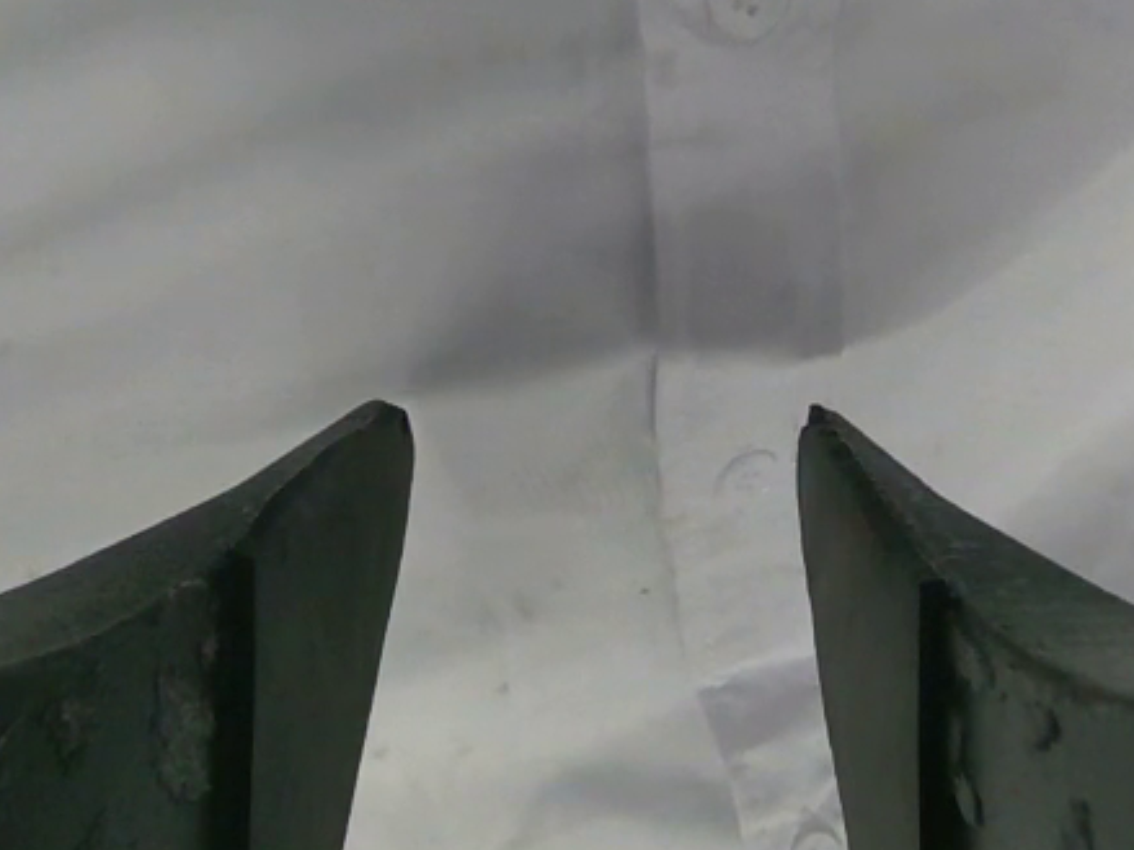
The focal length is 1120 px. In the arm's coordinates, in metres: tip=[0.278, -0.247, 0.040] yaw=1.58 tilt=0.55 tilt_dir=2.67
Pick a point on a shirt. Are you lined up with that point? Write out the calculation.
Shirt: pixel (613, 60)
Spot straight below the gripper: (561, 342)
Error right in the image ≈ 0.007 m
Error up in the image ≈ 0.044 m
Image right, in the arm's axes = (cos(yaw), sin(yaw)) = (cos(1.58), sin(1.58)) = (-0.009, 1.000)
Image up, in the arm's axes = (-sin(yaw), cos(yaw)) = (-1.000, -0.009)
Move = error right × image right + error up × image up = 0.007 × (-0.009, 1.000) + 0.044 × (-1.000, -0.009) = (-0.044, 0.007) m
New position = tip + move = (0.278, -0.247) + (-0.044, 0.007) = (0.234, -0.240) m
Length of the move = √((-0.044)² + 0.007²) = 0.045 m
Lined up (within 0.02 m)? 0.045 ≥ 0.02, so no
